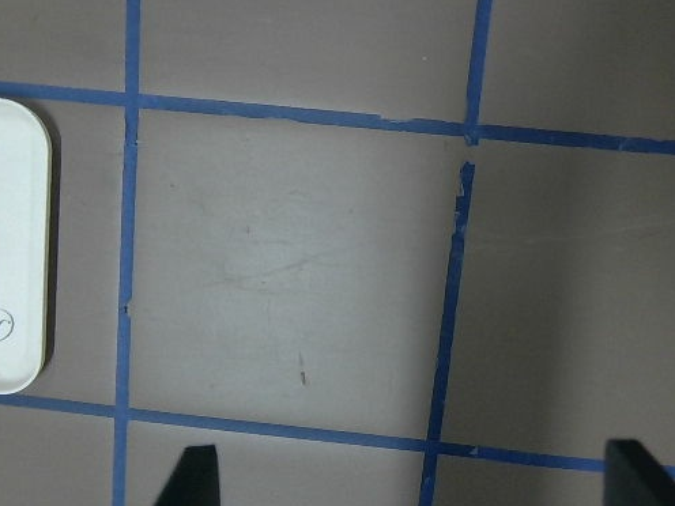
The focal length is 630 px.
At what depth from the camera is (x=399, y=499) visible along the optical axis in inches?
19.59

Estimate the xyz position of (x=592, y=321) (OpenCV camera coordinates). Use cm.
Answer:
(18.5, 5.0, 45.3)

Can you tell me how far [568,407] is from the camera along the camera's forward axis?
469 mm

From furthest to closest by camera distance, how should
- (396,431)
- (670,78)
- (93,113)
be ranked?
(396,431)
(93,113)
(670,78)

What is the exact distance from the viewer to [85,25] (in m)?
0.442

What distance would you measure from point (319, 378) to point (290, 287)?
0.243 ft

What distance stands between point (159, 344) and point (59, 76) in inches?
8.21

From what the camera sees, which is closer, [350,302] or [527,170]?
[527,170]

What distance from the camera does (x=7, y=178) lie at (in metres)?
0.469

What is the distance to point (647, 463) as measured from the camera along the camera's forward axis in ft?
0.431

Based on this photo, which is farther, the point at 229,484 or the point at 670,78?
the point at 229,484

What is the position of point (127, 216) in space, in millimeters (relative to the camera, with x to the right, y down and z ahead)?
(-154, -27, 469)

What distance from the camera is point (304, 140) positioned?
1.459ft

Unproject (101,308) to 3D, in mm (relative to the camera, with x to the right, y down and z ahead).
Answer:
(-179, 42, 486)

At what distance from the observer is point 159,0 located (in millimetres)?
433

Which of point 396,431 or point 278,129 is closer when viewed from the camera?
point 278,129

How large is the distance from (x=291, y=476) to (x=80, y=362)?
18.6 cm

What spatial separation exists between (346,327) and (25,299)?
0.802 feet

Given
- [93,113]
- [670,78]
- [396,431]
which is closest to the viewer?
[670,78]

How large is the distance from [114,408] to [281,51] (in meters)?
0.302

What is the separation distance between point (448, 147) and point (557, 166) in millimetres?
76

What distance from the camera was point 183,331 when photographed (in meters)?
0.484

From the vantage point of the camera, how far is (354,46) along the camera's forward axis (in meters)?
0.427
